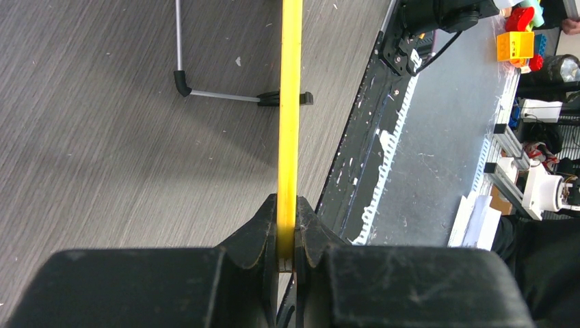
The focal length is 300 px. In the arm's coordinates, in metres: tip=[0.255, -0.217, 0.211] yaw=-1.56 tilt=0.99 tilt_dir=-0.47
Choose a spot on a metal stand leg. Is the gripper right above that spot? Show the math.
Metal stand leg: at (267, 99)
Going straight down, the gripper lands at: (178, 176)
Offset right in the picture ≈ 0.104 m
Offset up in the picture ≈ 0.091 m
Picture right, in the arm's axes = (cos(yaw), sin(yaw)) = (cos(-1.56), sin(-1.56)) = (0.011, -1.000)
Picture up, in the arm's axes = (-sin(yaw), cos(yaw)) = (1.000, 0.011)
Move = offset right × picture right + offset up × picture up = 0.104 × (0.011, -1.000) + 0.091 × (1.000, 0.011) = (0.092, -0.103) m
Goal = tip + move = (0.255, -0.217) + (0.092, -0.103) = (0.347, -0.320) m
Length of the move = √(0.092² + (-0.103)²) = 0.138 m
Lined up (within 0.02 m)? 0.138 ≥ 0.02, so no
